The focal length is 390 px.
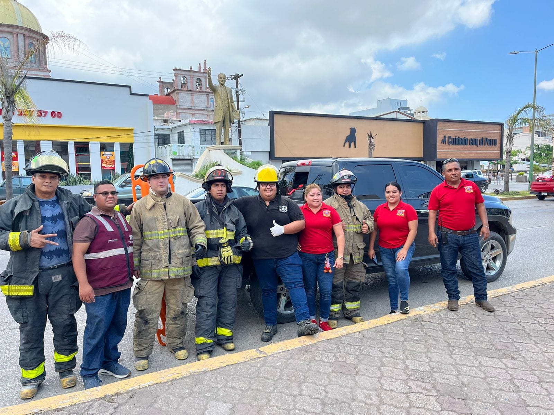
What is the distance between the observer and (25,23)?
130 ft

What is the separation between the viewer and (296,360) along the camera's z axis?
10.5ft

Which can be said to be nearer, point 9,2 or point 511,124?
point 511,124

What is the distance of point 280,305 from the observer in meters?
4.35

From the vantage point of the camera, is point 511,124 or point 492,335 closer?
point 492,335

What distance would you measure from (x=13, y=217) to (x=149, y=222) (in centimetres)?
98

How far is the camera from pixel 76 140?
2634cm

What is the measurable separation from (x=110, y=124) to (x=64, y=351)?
87.9 feet

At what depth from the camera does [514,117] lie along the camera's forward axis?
74.1 ft

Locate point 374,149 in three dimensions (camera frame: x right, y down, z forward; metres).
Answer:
(7.62, -4.52, 30.27)

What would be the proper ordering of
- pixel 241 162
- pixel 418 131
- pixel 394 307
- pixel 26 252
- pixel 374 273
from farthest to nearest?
pixel 418 131 > pixel 241 162 > pixel 374 273 > pixel 394 307 > pixel 26 252

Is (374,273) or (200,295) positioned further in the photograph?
(374,273)

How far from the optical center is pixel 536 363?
3.14 meters

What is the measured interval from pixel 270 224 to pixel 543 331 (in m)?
2.81

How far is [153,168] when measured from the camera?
3.43 metres

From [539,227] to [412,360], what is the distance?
10189mm

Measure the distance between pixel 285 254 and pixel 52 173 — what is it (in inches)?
84.2

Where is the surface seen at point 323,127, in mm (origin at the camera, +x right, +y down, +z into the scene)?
(3384, -5782, 28016)

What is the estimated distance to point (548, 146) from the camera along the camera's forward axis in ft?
220

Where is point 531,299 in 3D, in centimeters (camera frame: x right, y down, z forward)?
(299, 108, 456)

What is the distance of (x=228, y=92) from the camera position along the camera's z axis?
21078 mm

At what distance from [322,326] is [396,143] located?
29818 millimetres

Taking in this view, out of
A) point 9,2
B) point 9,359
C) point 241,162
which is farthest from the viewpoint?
point 9,2
